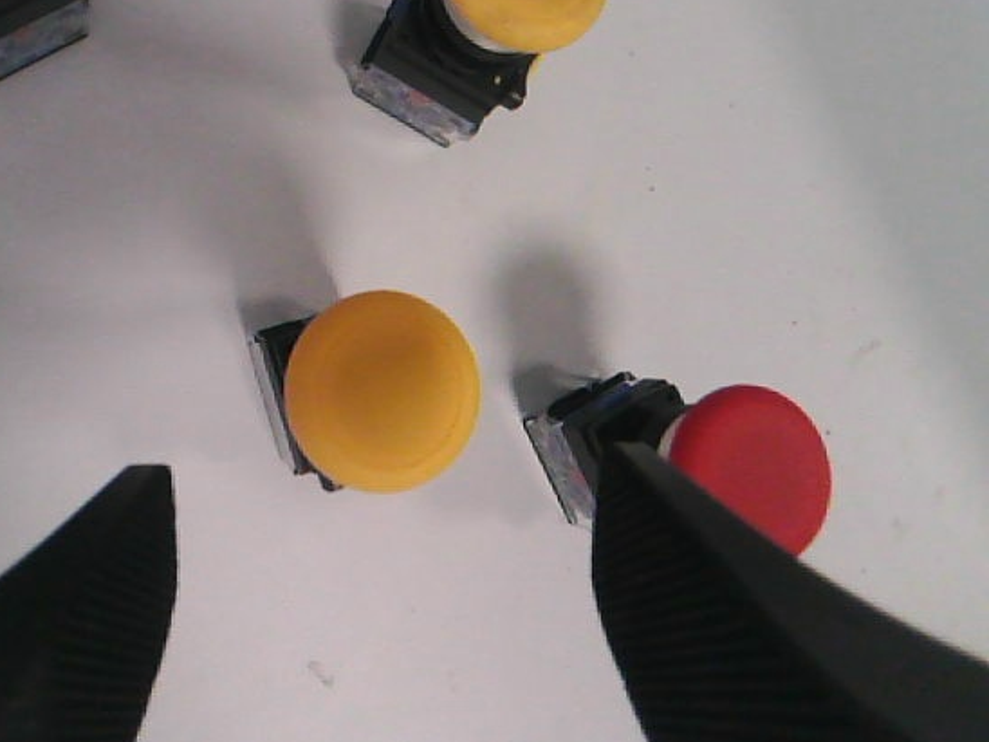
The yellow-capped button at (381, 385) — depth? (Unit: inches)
7.1 in or so.
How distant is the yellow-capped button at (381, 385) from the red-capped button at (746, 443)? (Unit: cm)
My estimate is 8.8 cm.
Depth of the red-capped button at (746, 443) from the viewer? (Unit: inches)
Maybe 8.1 in.
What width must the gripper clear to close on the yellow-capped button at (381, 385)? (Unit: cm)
I'd put it at 4.1 cm.
